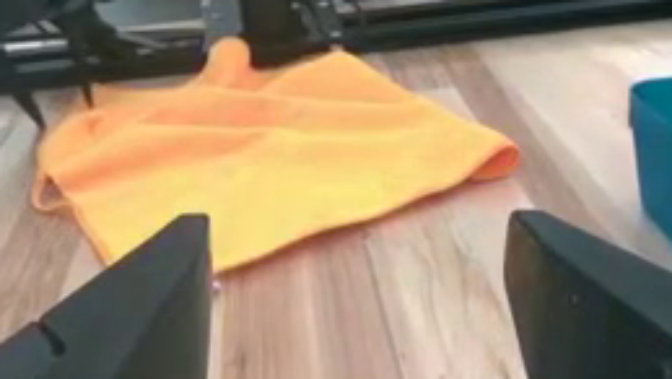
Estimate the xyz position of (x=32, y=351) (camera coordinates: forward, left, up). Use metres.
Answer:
(0.069, 0.025, -0.013)

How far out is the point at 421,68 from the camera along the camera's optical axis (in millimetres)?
681

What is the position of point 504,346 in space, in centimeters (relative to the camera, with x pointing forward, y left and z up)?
(36.9, -7.0, -6.5)

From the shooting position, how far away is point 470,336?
375 millimetres

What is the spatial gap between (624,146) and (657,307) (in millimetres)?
475

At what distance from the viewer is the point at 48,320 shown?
0.07 meters

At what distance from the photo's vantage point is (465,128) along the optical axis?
1.752 feet

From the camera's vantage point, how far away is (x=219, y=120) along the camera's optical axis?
0.59 metres

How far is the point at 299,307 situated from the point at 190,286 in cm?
31.6

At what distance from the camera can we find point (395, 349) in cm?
37.1

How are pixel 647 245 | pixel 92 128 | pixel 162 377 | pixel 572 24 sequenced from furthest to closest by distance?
pixel 572 24, pixel 92 128, pixel 647 245, pixel 162 377

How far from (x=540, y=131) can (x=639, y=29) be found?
0.23 metres

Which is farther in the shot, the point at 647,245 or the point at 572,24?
the point at 572,24

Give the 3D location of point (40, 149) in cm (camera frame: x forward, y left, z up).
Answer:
(56.3, 20.3, 2.8)

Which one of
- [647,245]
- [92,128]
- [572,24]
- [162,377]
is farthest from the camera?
[572,24]

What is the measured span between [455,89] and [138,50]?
271 mm

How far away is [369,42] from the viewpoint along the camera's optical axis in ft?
2.40

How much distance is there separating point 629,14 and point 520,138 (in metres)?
0.28

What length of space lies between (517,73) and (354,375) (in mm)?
364

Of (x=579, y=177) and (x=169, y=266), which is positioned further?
(x=579, y=177)

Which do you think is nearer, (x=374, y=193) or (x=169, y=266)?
(x=169, y=266)

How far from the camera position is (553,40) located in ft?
2.35

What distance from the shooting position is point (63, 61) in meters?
0.71
